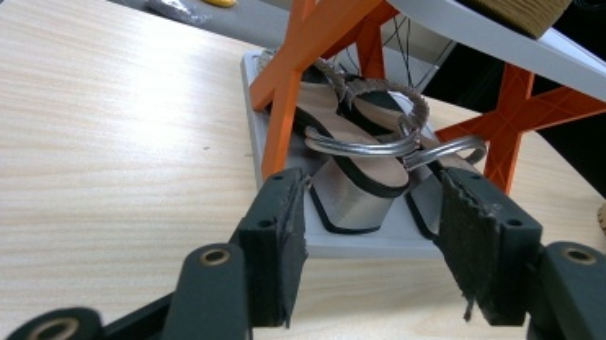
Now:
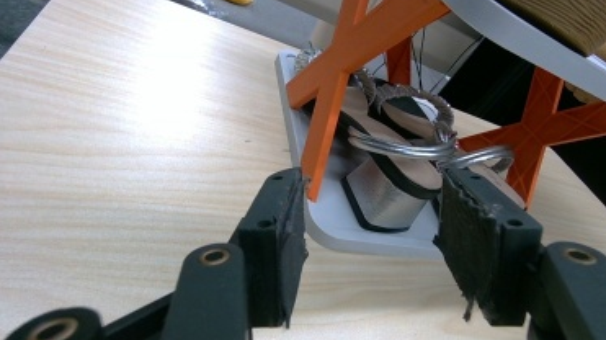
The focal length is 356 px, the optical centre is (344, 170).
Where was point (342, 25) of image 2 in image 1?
[293, 20]
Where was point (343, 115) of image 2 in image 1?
[306, 115]
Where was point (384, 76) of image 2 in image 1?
[357, 70]
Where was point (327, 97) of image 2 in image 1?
[282, 97]
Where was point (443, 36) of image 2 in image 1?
hidden
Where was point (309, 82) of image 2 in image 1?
[267, 82]
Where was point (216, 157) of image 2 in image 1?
[171, 167]
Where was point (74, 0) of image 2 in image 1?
[17, 12]
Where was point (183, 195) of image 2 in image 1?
[132, 210]
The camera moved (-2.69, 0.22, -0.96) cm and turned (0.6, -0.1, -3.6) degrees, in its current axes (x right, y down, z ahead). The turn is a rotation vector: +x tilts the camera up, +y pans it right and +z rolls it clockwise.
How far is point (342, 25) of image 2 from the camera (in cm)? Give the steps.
In image 1: (293, 20)
Lens distortion: small
Corrected for the turn = (293, 20) rotated by (-0.6, 0.1, 3.6) degrees = (303, 22)
Shift in x = 303 − 342 = -39 px
Pixels from centre = 303 − 344 = -41 px
Depth = (focal length × move right − pixels from centre × move ahead) / shift = (356 × (-2.69) − (-41) × (-0.96)) / (-39) = (-957.64 − 39.36) / (-39) = -997 / (-39) = 25.6 cm
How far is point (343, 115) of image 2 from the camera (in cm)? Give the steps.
In image 1: (306, 115)
Lens distortion: small
Corrected for the turn = (306, 115) rotated by (-0.6, 0.1, 3.6) degrees = (310, 117)
Shift in x = 310 − 343 = -33 px
Pixels from centre = 310 − 344 = -34 px
Depth = (focal length × move right − pixels from centre × move ahead) / shift = (356 × (-2.69) − (-34) × (-0.96)) / (-33) = (-957.64 − 32.64) / (-33) = -990.28 / (-33) = 30.0 cm
